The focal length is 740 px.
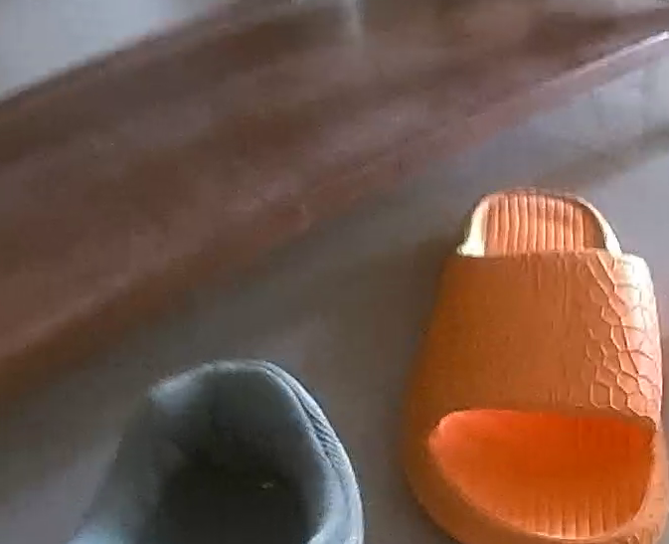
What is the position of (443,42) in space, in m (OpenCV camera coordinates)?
(0.070, -0.147, 0.455)

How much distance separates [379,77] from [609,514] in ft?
0.879

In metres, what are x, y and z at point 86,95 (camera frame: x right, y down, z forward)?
(-0.162, -0.122, 0.471)

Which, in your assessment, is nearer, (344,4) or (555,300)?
(555,300)

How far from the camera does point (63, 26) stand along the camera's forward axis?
0.526 metres

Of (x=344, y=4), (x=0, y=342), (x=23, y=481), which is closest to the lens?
(x=0, y=342)

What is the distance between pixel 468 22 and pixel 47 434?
372 millimetres

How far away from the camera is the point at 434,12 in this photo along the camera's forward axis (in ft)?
1.674

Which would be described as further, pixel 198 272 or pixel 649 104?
pixel 649 104

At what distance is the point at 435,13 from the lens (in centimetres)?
50.9

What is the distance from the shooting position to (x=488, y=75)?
40.4 centimetres

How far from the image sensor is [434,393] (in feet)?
0.970

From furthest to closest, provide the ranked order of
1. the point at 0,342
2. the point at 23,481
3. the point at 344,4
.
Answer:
the point at 344,4, the point at 23,481, the point at 0,342

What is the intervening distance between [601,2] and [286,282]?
1.045 ft

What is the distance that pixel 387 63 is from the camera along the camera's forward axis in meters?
0.433

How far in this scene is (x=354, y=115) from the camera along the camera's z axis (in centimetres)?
37.4

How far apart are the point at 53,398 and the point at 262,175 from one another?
0.168 meters

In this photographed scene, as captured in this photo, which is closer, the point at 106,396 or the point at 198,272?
the point at 198,272

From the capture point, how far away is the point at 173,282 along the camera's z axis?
28.3cm

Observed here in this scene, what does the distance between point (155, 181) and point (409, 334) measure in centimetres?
15.1

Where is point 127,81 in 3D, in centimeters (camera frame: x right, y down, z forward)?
(-13.6, -13.2, 47.8)

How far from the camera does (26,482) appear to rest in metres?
0.330

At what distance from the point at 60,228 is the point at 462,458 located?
20.2 centimetres
